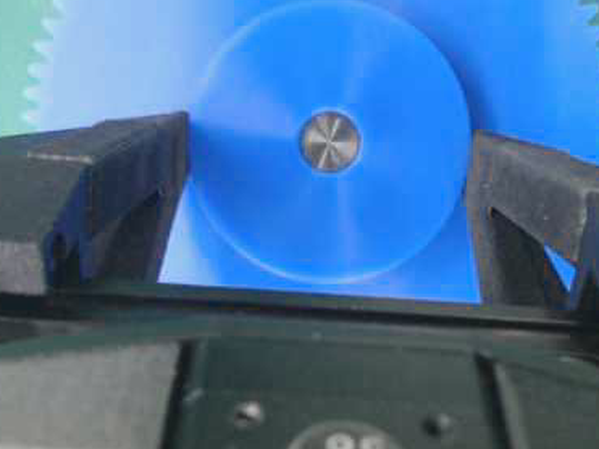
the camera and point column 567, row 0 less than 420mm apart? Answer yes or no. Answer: Yes
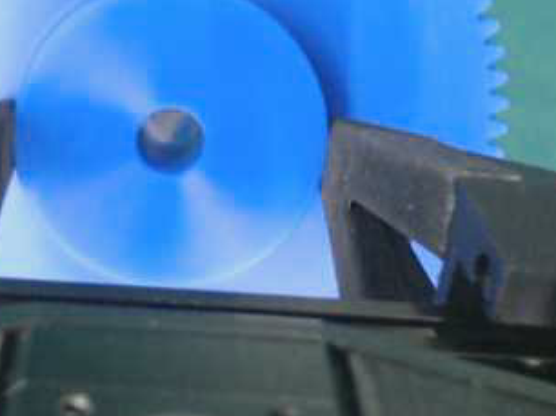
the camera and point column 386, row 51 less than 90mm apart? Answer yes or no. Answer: No
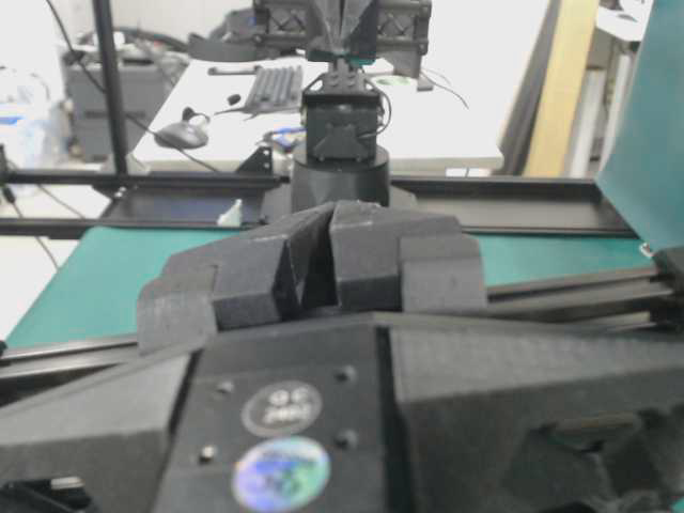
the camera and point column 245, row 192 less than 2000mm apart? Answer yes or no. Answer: Yes
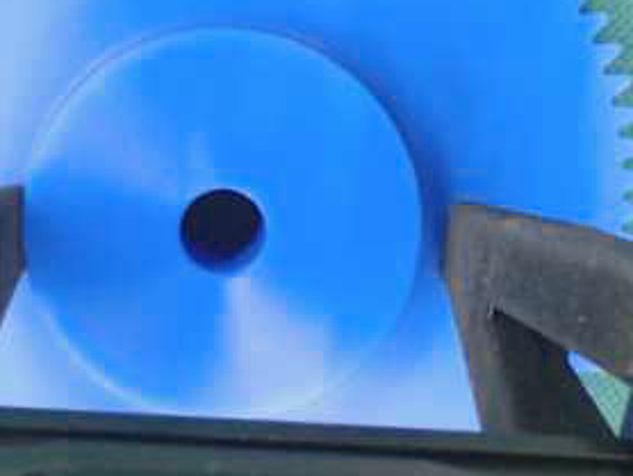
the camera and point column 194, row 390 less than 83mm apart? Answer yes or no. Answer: No
